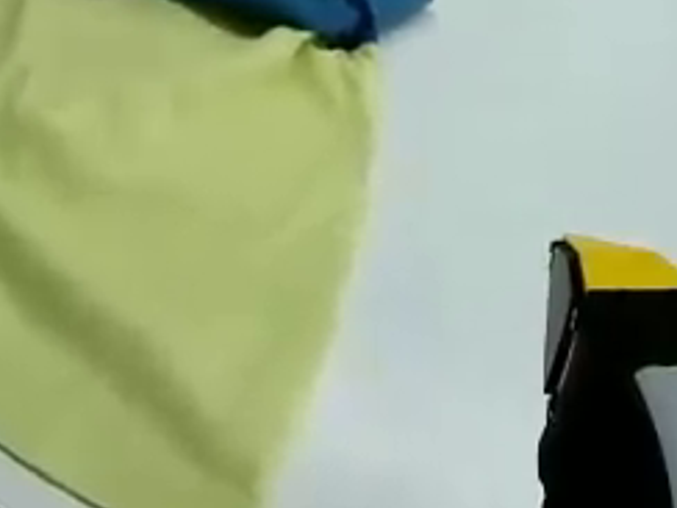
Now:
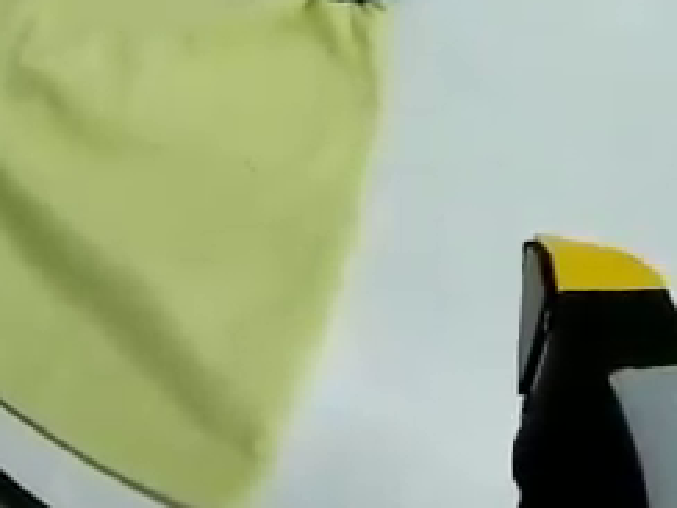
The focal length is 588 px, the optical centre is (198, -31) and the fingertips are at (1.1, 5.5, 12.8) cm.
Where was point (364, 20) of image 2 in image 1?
[354, 69]
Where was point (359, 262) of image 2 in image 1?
[353, 305]
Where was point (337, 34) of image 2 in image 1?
[327, 83]
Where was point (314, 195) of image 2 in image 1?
[307, 241]
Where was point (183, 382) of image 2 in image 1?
[181, 427]
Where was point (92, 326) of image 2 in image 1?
[90, 374]
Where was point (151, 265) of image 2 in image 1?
[147, 314]
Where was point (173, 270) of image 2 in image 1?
[169, 319]
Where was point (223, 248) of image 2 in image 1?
[217, 295]
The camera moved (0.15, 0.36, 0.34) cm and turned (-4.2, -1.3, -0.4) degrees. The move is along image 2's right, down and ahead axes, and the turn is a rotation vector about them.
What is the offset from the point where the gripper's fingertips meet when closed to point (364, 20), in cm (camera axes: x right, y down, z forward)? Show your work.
Match in image 1: (354, 69)
Lens distortion: small
With the camera's turn undone = (354, 69) rotated by (4.2, 1.3, 0.4) degrees = (366, 27)
Disparity in y = 27 - 20 = 7 px, too small to triangulate
Depth: about 29.3 cm
Right of the camera: about 8.5 cm
Down from the camera: about 2.7 cm
From the fingertips = (right, down, depth) - fingertips = (8.5, 2.7, 29.3) - (1.1, 5.5, 12.8) = (7.4, -2.8, 16.5) cm
Between the fingers? no
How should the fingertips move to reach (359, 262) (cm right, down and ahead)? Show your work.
Match in image 1: (353, 305)
Lens distortion: too large to triangulate
Depth: about 19.1 cm
Right of the camera: about 5.9 cm
Down from the camera: about 10.8 cm
From the fingertips = (right, down, depth) - fingertips = (5.9, 10.8, 19.1) - (1.1, 5.5, 12.8) = (4.8, 5.3, 6.3) cm
Between the fingers? no
